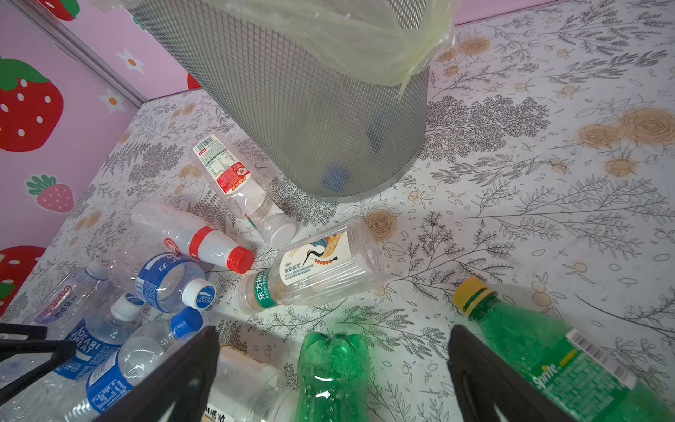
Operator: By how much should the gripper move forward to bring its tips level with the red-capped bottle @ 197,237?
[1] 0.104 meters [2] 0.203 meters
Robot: [2]
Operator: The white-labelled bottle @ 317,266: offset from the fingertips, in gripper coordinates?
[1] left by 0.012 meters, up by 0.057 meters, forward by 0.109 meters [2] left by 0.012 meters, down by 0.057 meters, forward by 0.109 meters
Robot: [2]
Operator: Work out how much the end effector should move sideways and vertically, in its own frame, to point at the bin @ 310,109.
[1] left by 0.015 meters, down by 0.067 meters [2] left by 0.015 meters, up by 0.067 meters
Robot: [2]
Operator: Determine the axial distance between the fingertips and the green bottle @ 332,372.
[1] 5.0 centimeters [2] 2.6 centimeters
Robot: [1]
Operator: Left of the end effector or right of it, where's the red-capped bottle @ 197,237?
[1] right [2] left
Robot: [2]
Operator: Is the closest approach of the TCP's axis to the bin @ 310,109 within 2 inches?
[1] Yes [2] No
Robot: [2]
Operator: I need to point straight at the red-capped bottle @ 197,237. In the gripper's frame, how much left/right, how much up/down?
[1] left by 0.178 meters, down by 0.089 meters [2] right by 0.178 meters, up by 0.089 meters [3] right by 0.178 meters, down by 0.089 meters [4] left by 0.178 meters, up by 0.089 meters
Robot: [1]
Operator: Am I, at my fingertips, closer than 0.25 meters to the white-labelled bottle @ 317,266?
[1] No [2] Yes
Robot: [2]
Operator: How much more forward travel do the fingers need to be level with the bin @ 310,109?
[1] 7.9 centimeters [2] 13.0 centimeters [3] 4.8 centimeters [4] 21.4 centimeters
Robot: [2]
